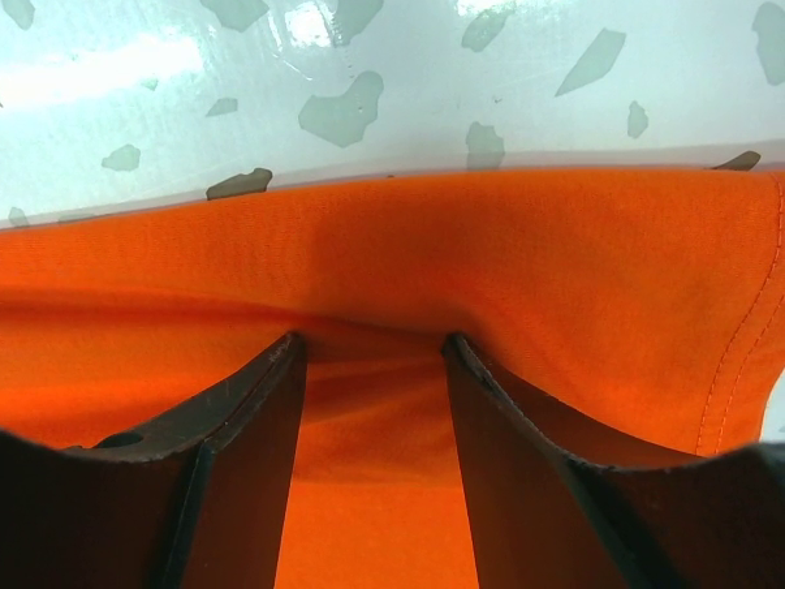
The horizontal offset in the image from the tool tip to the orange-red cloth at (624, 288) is 67 millimeters to the right.
